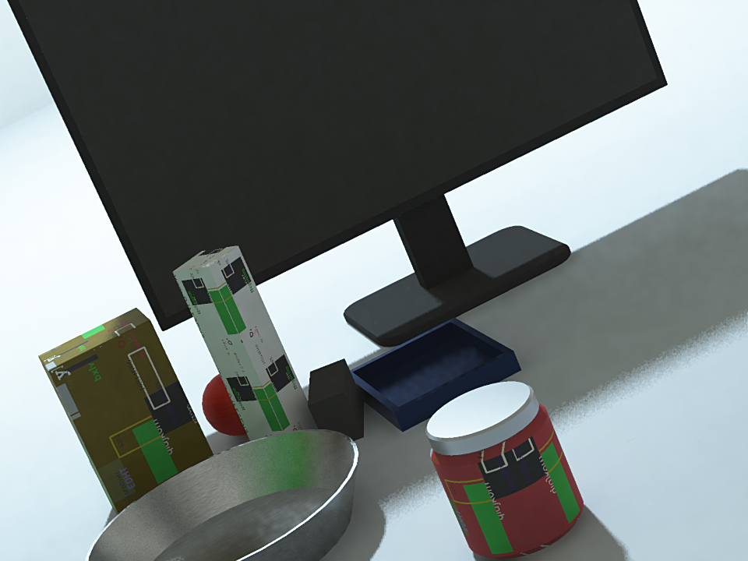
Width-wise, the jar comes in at 0.3 feet.
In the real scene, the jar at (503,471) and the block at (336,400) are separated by 1.2 feet, point to point.
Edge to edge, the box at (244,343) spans 0.2 feet.
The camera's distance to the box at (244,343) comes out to 5.2 feet.
